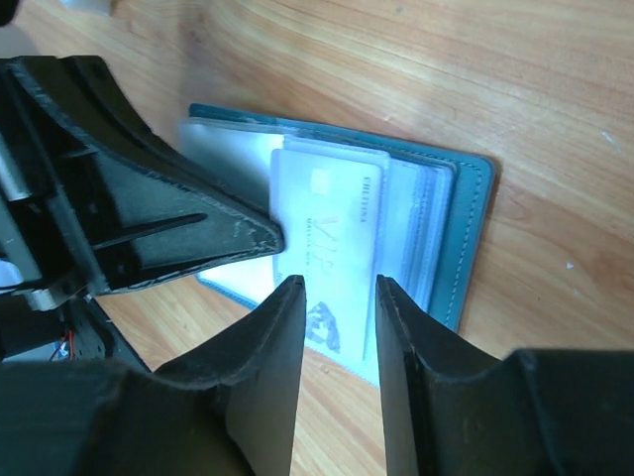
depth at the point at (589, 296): 5.0 in.
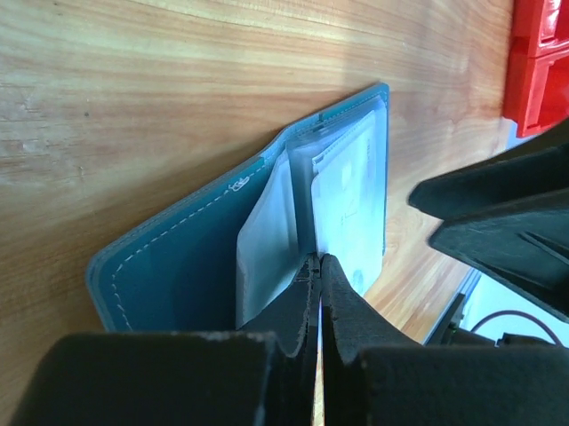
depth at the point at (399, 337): 2.8 in.
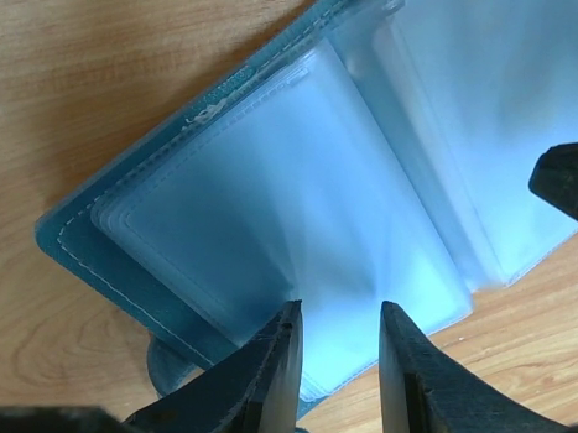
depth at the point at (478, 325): 7.3 in.
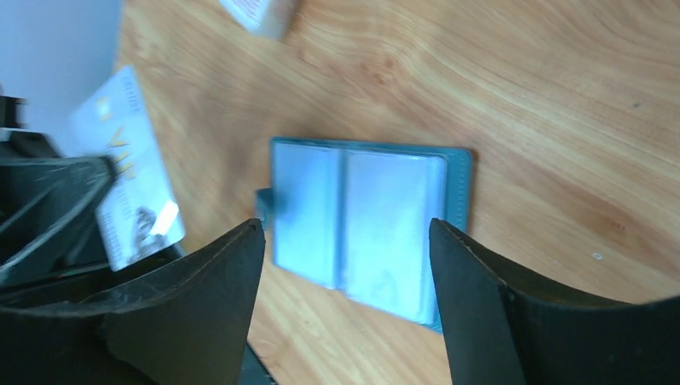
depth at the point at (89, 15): 19.4 in.
